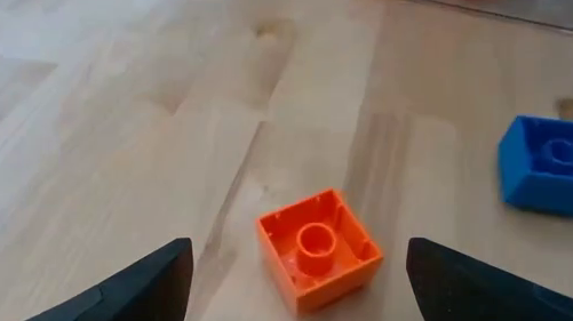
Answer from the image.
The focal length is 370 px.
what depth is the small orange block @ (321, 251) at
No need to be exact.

126 millimetres

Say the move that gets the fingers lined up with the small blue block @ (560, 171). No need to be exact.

right: 102 millimetres and up: 16 millimetres

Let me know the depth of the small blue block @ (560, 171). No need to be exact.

138 millimetres

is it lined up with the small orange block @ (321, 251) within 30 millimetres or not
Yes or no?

yes

